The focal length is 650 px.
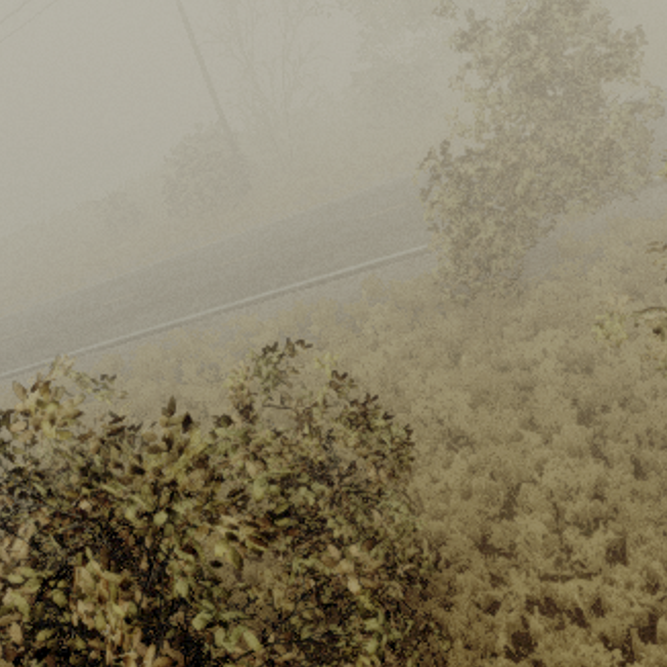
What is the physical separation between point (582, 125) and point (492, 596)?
9260mm

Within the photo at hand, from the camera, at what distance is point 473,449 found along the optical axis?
35.8ft

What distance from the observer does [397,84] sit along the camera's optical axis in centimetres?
3099

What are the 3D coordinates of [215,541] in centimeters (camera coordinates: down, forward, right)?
(110, 334, -63)

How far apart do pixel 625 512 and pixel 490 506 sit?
60.3 inches

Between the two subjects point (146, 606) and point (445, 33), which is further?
point (445, 33)

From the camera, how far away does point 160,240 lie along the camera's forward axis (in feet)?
96.5

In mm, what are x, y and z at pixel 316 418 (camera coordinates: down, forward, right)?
(897, 6820, -220)

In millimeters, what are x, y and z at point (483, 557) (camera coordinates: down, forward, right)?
(2800, 8400, 1787)

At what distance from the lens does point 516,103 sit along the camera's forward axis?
1284cm

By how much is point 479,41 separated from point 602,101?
2688mm

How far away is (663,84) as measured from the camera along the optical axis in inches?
935

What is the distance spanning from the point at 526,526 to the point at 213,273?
15.5 m

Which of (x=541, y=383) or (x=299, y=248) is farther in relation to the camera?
(x=299, y=248)

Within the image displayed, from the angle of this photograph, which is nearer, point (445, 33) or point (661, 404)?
point (661, 404)

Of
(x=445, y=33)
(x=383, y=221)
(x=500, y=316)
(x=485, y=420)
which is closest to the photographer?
(x=485, y=420)

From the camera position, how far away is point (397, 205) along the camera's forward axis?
70.7ft

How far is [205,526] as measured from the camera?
11.1 feet

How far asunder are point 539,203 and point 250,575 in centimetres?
884

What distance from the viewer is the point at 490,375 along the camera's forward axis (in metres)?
11.4

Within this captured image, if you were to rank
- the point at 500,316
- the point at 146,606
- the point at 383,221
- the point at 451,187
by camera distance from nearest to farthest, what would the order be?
the point at 146,606 → the point at 451,187 → the point at 500,316 → the point at 383,221

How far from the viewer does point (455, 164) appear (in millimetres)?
13122

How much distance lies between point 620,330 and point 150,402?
35.0 feet
